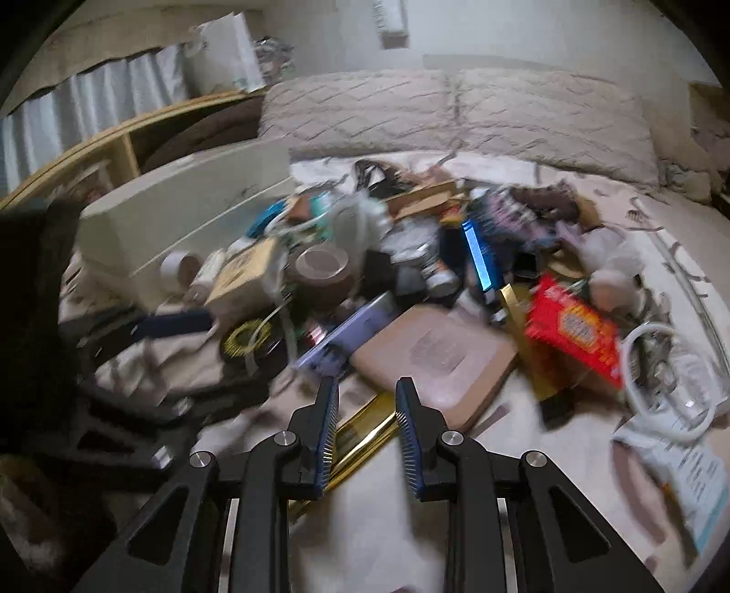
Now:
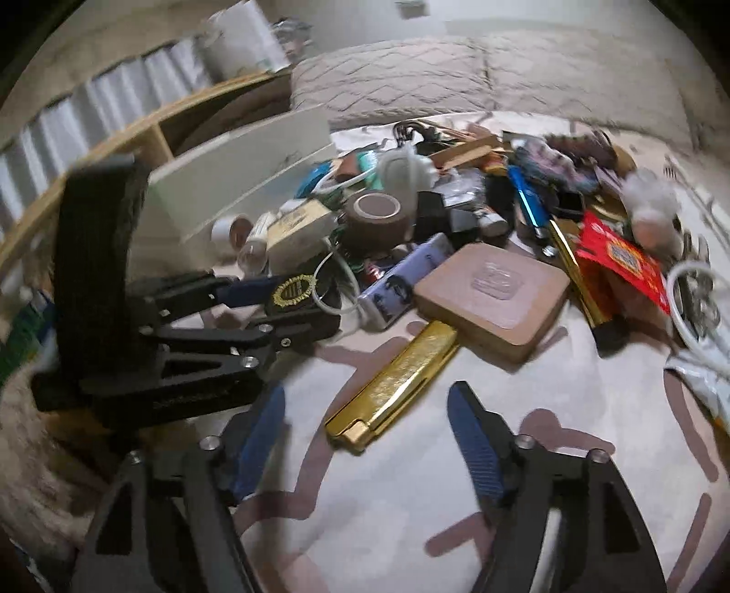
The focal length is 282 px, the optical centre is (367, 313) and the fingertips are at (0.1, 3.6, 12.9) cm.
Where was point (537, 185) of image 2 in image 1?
[491, 243]
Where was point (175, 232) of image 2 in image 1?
[125, 264]
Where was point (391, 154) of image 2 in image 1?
[341, 204]
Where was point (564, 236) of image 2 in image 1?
[514, 304]
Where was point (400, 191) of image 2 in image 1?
[349, 243]
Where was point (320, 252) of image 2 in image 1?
[266, 304]
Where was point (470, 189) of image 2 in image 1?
[422, 244]
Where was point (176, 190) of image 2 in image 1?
[127, 219]
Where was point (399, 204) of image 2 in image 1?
[346, 258]
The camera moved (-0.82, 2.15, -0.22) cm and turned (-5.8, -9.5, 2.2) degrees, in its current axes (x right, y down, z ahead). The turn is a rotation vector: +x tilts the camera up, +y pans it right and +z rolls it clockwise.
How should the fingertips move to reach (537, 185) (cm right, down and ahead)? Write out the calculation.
In image 1: (491, 243)
Lens distortion: too large to triangulate
Estimated depth ≈ 16.5 cm
Right of the camera ≈ 12.5 cm
Down from the camera ≈ -9.4 cm
Offset = (right, down, depth) − fingertips = (12.5, -9.4, 16.5) − (0.1, 3.6, 12.9) = (12.4, -13.0, 3.6) cm
Between the fingers? no
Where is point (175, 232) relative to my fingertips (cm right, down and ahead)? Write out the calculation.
In image 1: (125, 264)
Lens distortion: too large to triangulate
Estimated depth ≈ 22.5 cm
Right of the camera ≈ -19.1 cm
Down from the camera ≈ -8.0 cm
Offset = (right, down, depth) − fingertips = (-19.1, -8.0, 22.5) − (0.1, 3.6, 12.9) = (-19.2, -11.6, 9.6) cm
Between the fingers? no
